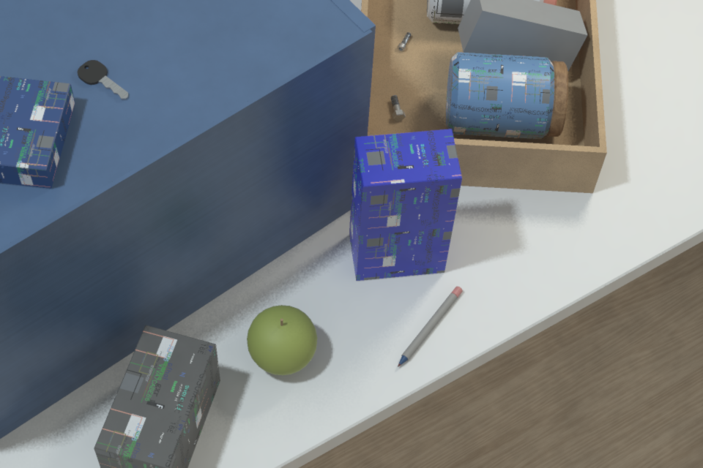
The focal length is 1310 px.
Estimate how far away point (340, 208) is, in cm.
137.0
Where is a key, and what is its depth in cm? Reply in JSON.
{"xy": [98, 76], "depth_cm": 111.6}
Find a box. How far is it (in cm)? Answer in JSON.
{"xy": [403, 203], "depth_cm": 122.8}
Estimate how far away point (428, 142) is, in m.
1.22
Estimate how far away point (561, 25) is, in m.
1.43
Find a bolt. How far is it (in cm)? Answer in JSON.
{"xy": [398, 111], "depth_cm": 144.0}
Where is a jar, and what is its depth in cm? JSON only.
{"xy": [506, 96], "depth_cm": 137.2}
